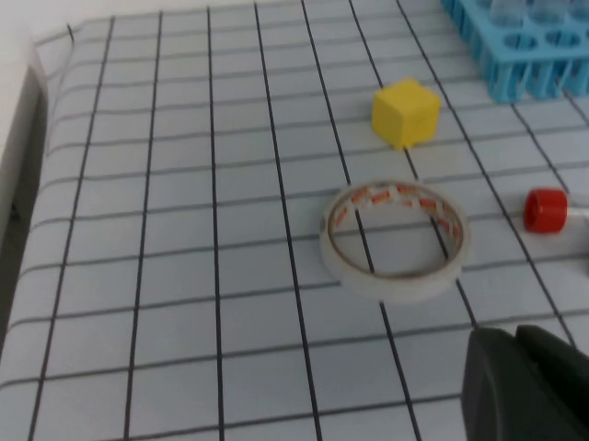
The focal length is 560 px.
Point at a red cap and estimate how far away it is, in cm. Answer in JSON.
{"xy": [545, 211], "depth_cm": 36.3}
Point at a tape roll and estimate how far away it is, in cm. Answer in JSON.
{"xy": [420, 285], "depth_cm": 33.5}
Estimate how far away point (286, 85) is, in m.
0.516
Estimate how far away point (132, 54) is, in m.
0.566
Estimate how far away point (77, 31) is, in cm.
61.7
